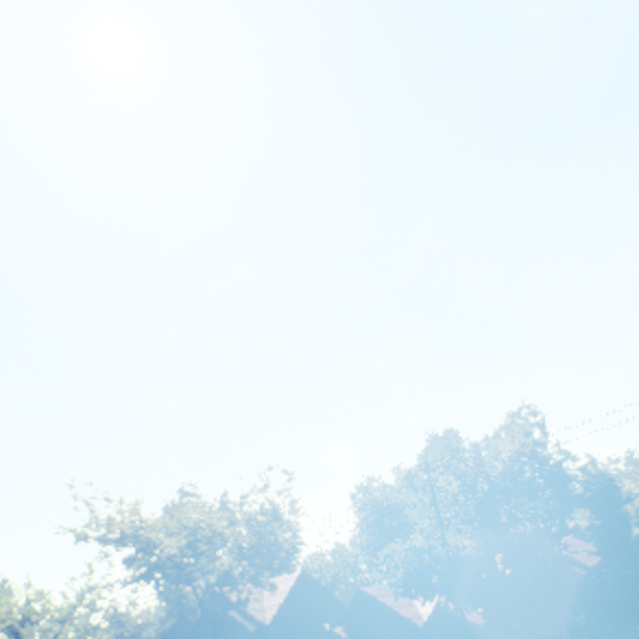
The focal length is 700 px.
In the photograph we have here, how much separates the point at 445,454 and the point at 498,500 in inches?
192

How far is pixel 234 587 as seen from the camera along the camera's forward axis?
50.1m

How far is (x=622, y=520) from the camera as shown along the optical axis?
1306 inches

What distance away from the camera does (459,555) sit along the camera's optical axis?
33232mm

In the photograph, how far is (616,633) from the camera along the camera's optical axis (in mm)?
29264

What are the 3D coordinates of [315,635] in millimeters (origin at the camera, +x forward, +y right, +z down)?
(59648, -509, 28890)

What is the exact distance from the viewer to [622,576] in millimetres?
31332

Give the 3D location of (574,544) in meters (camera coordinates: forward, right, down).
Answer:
(44.55, 17.76, 15.68)

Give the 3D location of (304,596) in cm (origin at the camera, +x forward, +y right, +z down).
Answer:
(6091, -144, 2555)

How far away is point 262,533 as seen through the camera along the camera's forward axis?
54346 millimetres

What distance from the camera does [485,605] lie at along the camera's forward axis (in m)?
33.1

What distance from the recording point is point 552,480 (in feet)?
119

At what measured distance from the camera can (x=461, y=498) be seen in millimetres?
40593
